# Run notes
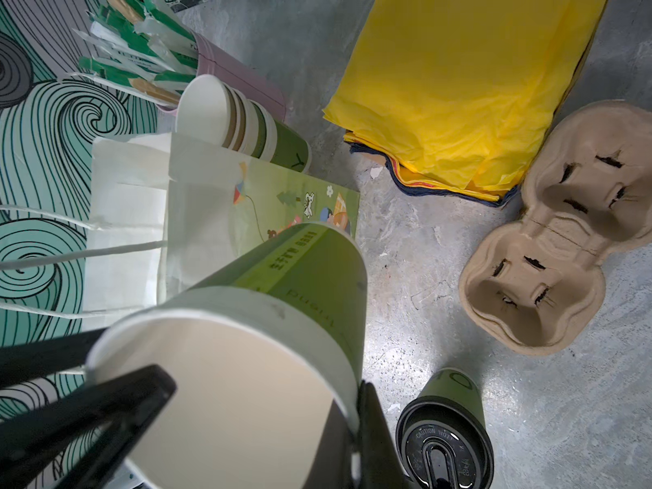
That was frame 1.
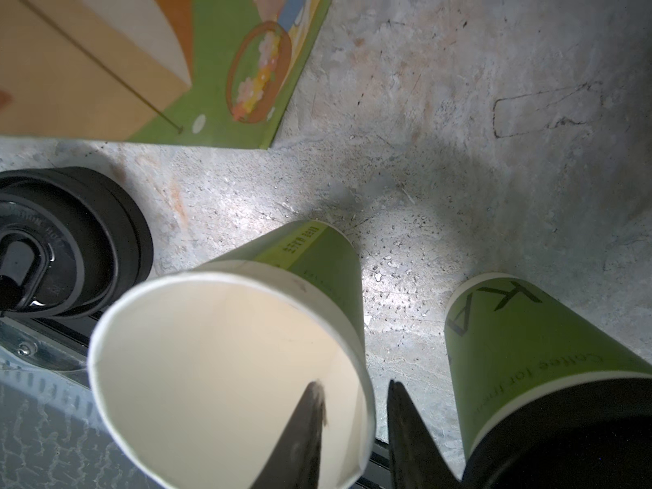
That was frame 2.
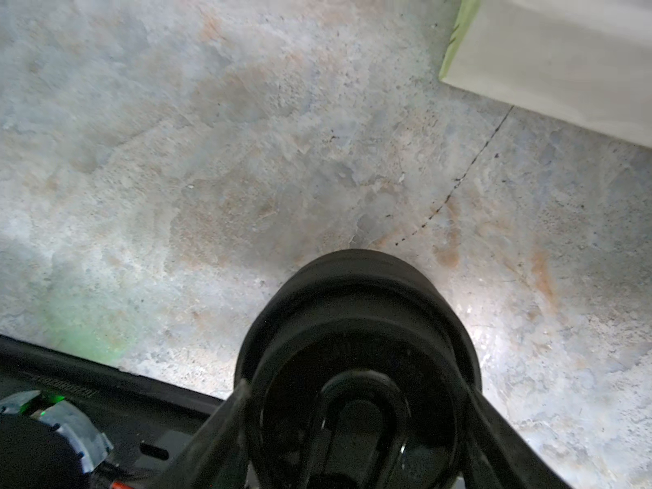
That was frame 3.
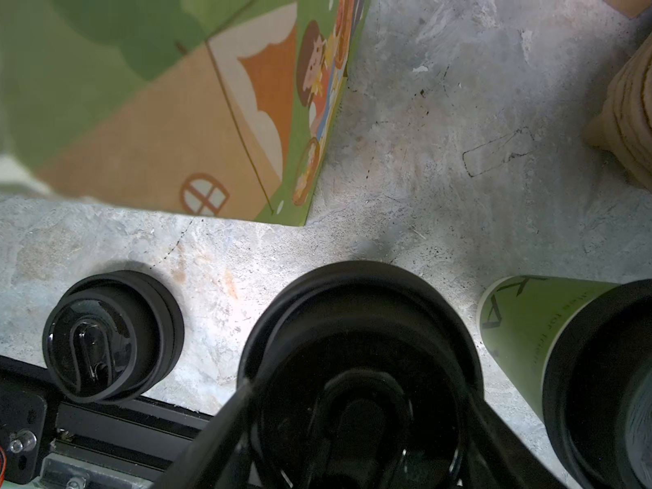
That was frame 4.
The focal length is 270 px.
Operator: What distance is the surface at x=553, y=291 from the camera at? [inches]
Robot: About 5.3 inches.
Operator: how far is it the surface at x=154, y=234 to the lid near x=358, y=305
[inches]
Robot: About 8.1 inches.
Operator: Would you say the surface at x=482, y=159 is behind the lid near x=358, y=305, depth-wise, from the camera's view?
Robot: Yes
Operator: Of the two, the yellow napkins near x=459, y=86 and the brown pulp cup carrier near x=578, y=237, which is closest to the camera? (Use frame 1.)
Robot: Closer: the brown pulp cup carrier
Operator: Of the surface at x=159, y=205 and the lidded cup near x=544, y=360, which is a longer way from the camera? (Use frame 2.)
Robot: The surface at x=159, y=205, I'd say.
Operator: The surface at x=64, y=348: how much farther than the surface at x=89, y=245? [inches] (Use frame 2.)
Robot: Roughly 2.9 inches farther from the camera.
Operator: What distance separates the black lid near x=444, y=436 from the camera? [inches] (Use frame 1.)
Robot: 9.4 inches, roughly.
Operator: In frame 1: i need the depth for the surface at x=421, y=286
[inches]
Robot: About 14.2 inches from the camera.
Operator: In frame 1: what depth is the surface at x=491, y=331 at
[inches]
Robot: The camera is 10.2 inches from the surface at x=491, y=331.
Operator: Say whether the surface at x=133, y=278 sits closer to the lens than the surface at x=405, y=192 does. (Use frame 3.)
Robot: No
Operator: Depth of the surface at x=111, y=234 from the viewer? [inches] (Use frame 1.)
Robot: 10.1 inches or so.
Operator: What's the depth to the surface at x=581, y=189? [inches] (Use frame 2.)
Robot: 5.7 inches from the camera.
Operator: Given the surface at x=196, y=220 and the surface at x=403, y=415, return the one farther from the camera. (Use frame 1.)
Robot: That would be the surface at x=403, y=415.
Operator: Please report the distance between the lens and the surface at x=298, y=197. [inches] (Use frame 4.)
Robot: Close to 6.9 inches.
